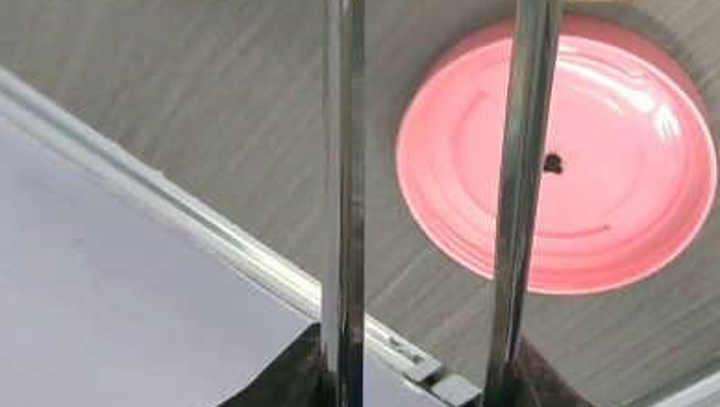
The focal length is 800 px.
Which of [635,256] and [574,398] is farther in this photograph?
[635,256]

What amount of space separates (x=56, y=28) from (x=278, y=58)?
101 mm

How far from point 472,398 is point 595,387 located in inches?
3.43

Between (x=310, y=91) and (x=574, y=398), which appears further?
(x=310, y=91)

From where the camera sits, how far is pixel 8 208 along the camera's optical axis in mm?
443

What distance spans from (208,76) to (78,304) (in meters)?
0.16

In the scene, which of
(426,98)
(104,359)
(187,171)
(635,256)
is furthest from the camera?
(104,359)

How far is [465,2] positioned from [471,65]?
23mm

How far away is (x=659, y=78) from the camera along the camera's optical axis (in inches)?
11.11

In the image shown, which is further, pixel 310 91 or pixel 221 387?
pixel 221 387

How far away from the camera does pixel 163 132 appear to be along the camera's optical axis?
378 mm

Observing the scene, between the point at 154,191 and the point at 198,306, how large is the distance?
0.237 ft

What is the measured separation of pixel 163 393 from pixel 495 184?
216mm

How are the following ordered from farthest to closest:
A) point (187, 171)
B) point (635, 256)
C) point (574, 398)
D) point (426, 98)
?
point (187, 171)
point (635, 256)
point (426, 98)
point (574, 398)

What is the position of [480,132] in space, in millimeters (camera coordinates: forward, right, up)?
(323, 49, 29)

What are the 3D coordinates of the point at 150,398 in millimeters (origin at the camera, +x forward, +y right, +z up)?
(426, -109, -103)

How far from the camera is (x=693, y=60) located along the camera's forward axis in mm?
283

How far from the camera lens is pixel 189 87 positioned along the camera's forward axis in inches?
14.06

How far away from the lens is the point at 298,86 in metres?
0.34

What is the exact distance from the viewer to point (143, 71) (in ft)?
1.18

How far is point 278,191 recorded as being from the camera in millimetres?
381

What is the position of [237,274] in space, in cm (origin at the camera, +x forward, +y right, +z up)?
(49.3, -7.3, -4.4)

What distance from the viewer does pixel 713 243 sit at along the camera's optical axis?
0.33m
